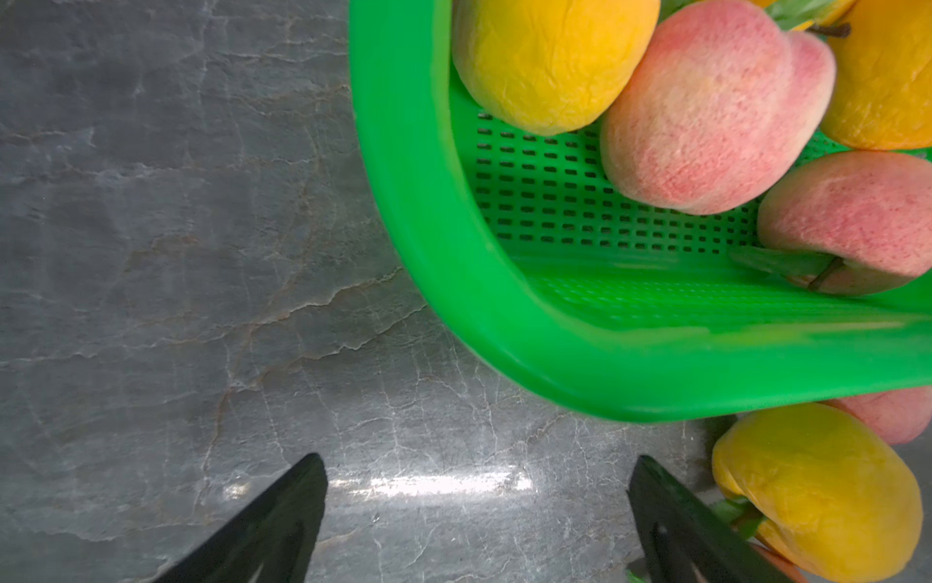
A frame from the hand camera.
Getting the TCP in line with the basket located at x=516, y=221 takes 21 mm to the right and 43 mm up.
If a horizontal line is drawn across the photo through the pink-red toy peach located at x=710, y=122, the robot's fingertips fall below it.
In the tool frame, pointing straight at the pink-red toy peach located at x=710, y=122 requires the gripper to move up.
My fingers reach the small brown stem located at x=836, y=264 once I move 191 mm to the right, 22 mm up and 96 mm forward.
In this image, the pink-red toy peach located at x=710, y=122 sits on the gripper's right.
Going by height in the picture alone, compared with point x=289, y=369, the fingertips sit lower.
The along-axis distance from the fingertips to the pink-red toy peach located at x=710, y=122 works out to 63 mm.
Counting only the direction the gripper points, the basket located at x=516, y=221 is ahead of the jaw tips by 94 mm.
